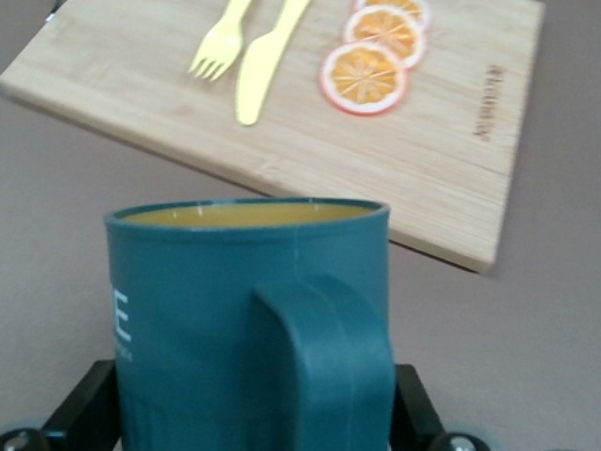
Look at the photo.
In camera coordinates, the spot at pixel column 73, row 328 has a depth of 28 cm.
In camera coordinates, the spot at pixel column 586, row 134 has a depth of 37 cm.
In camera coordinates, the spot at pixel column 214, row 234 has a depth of 10 cm.
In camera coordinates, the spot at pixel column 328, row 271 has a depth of 10 cm.
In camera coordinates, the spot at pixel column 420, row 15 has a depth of 38 cm.
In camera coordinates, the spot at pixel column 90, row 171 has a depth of 32 cm.
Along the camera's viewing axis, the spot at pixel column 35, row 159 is 32 cm out.
